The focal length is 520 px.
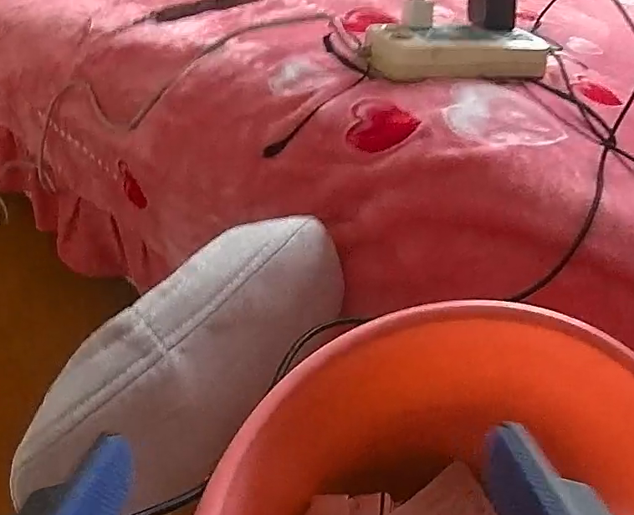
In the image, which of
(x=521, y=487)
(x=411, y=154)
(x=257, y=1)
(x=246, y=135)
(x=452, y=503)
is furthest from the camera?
(x=257, y=1)

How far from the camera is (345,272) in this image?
35.4 centimetres

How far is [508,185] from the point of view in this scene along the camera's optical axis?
0.30m

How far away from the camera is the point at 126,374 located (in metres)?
0.23

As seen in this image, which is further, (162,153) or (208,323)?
(162,153)

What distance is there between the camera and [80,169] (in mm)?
576

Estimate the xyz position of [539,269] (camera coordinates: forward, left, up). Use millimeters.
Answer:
(284, -131, -6)

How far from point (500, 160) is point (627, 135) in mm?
152

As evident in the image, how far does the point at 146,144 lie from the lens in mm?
460

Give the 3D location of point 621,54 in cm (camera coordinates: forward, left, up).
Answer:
(49.2, -35.5, 24.4)

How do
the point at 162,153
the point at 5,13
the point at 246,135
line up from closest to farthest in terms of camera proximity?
the point at 246,135
the point at 162,153
the point at 5,13

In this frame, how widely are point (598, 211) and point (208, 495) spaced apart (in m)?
0.27

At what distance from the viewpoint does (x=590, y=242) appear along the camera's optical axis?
274mm

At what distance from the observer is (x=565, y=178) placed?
0.994 feet

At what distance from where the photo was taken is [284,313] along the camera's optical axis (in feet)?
0.99

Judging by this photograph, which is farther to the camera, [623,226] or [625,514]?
[623,226]

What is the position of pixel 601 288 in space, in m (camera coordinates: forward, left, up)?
(0.266, -0.166, -0.015)

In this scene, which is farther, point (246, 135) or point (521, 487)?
point (246, 135)

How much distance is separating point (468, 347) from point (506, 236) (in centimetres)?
10.4

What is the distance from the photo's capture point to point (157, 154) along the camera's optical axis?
17.79 inches

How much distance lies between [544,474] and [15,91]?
0.79m

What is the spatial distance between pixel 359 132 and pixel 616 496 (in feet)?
0.94

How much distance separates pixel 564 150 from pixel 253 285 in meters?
0.23
